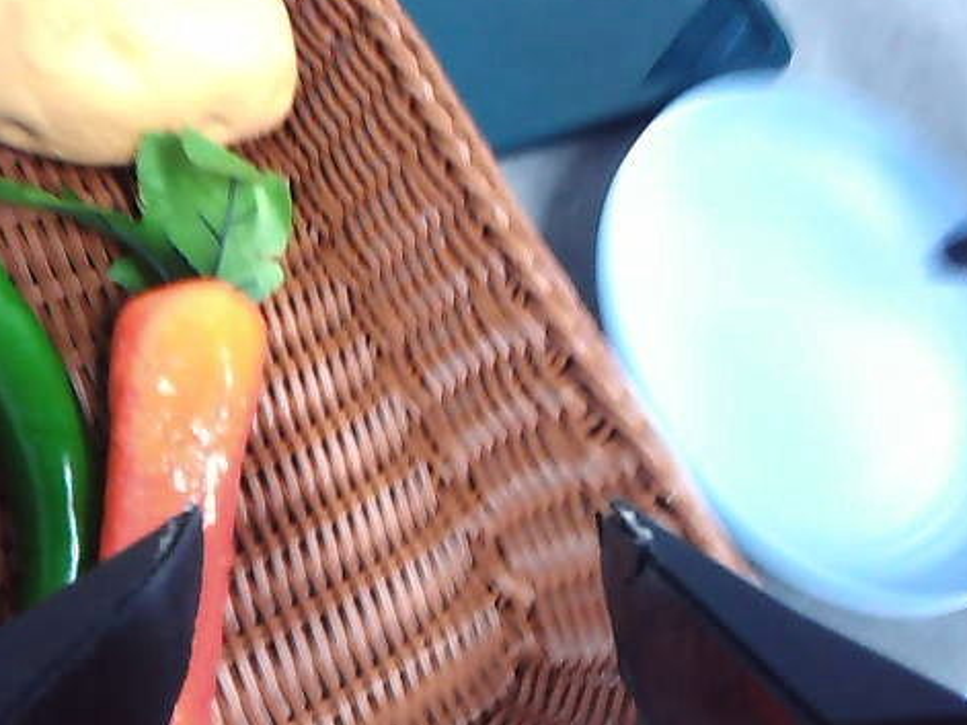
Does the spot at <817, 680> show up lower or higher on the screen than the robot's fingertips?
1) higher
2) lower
2) lower
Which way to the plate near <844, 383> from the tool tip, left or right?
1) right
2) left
1) right
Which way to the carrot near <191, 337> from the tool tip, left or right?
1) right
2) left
2) left
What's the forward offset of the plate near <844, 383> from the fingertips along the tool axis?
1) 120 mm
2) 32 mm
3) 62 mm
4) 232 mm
4) 232 mm
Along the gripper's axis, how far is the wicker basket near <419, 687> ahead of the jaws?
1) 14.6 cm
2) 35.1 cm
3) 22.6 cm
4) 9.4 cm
4) 9.4 cm
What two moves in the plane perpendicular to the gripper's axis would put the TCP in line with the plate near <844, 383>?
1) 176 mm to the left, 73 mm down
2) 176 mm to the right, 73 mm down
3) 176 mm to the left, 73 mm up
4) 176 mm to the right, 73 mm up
2) 176 mm to the right, 73 mm down
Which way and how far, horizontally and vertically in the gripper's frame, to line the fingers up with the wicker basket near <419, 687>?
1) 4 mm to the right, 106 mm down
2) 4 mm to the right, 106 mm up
1) 4 mm to the right, 106 mm down
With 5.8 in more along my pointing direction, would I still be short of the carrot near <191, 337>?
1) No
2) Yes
1) No
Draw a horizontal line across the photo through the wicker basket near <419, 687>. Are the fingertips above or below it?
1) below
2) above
2) above
